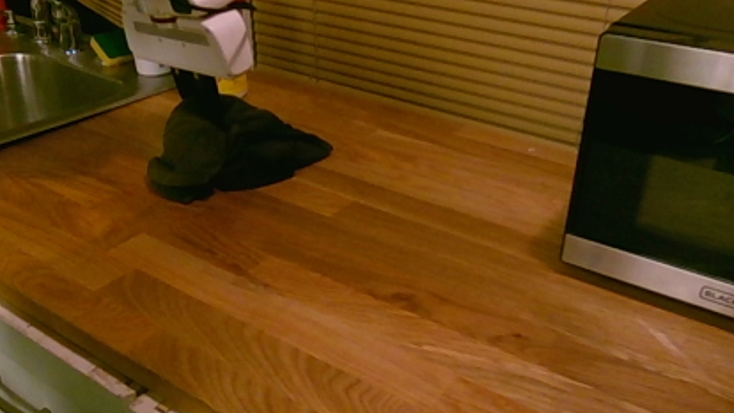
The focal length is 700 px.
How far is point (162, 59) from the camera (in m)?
0.870
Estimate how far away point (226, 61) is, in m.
0.785
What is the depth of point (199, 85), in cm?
86.1
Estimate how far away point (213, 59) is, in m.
0.801
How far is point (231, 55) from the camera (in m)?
0.788
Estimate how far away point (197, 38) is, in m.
0.803
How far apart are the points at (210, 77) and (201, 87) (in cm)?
1.7
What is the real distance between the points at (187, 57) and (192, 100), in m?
0.073
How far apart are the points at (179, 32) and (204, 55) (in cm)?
4.5
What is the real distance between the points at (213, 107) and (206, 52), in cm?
10.2
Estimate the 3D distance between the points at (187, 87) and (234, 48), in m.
0.122
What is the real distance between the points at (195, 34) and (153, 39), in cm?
8.8
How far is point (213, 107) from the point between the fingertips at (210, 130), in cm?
4.1
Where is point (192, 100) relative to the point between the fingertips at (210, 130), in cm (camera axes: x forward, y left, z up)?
-2.9, 1.7, 3.4
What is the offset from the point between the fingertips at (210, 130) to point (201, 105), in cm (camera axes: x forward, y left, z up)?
-4.0, 0.3, 2.5
